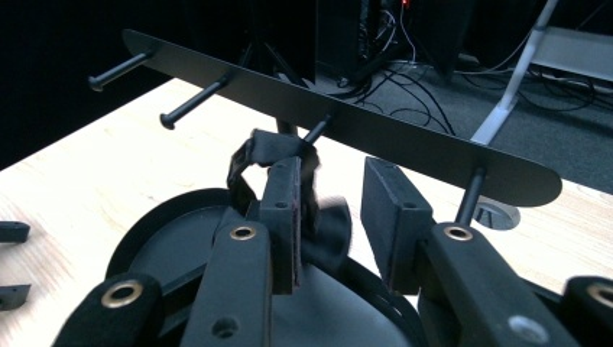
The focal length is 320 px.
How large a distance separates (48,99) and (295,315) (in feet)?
2.665

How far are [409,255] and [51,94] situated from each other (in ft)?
3.040

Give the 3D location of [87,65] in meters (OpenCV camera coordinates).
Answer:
(-0.547, -0.269, 0.780)

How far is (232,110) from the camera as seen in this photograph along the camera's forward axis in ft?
1.588

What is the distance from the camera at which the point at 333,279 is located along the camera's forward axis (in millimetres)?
279

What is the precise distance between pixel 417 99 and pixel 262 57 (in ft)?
2.531

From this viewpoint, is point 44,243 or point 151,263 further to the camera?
point 44,243

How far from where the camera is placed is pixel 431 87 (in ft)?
5.264

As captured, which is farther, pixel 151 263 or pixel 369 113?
pixel 151 263

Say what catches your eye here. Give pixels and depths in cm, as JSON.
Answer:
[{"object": "black looped strap", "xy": [263, 149], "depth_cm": 12.6}]

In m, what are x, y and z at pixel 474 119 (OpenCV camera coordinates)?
(0.759, -0.242, 1.405)

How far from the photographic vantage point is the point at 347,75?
1.523m

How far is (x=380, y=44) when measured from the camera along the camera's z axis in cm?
171.3

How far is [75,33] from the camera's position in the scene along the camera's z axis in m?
0.739

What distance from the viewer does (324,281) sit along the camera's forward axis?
27.8 centimetres

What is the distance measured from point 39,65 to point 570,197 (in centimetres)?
98.3

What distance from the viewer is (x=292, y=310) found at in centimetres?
26.3
